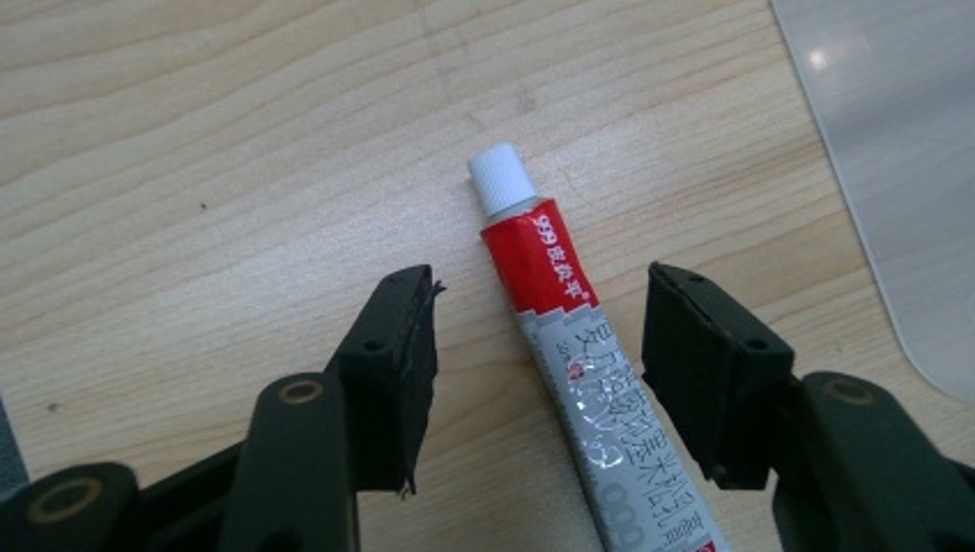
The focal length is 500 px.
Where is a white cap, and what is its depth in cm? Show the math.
Location: (502, 180)
Endpoints: (484, 150), (511, 206)
Span in the image = sqrt((511 - 484)^2 + (206 - 150)^2) = 62 px
Actual span: about 1.7 cm
Distance from the camera = focal length * actual span / span in the image = 500 * 1.7 / 62 = 13.7 cm
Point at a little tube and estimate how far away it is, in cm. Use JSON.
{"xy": [564, 355], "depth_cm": 12.6}
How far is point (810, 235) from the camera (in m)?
0.15
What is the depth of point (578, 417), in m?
0.13
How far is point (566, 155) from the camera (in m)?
0.14
